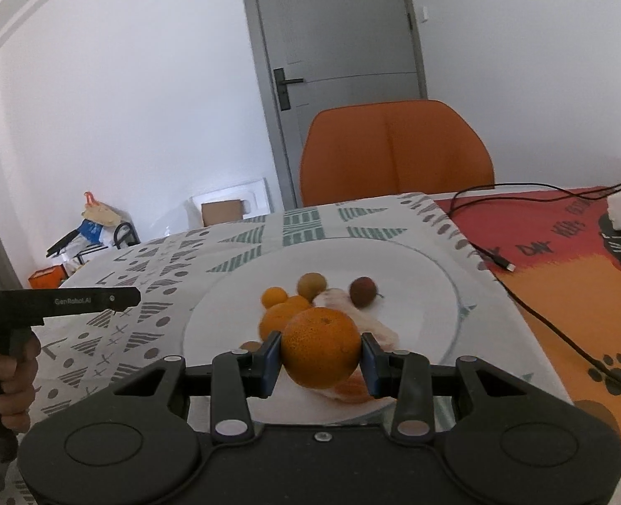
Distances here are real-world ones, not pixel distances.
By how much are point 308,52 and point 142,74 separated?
3.061ft

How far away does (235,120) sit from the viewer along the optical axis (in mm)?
1514

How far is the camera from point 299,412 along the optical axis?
160 mm

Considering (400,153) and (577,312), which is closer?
(577,312)

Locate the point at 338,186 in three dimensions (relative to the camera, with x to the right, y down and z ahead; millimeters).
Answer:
(62, -147, 684)

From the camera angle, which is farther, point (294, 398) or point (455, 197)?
point (455, 197)

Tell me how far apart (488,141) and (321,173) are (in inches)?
30.35

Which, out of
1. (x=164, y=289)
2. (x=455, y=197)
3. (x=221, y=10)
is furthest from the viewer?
(x=221, y=10)

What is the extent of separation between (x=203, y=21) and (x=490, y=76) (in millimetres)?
1415

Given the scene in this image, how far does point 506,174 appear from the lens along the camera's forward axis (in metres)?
0.93

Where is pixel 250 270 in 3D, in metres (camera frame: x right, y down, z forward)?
(-0.056, 0.017, 0.289)

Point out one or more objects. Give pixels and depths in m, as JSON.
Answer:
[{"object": "white plate", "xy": [418, 322], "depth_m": 0.208}, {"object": "orange fruit", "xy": [321, 350], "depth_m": 0.113}]

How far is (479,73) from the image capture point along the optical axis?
897 mm

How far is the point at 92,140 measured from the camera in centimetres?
149.8

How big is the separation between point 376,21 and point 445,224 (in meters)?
1.51

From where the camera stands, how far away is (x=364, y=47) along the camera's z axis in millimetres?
1340

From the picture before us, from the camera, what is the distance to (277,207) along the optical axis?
1729 mm

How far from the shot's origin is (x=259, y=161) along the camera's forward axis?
1.62 m
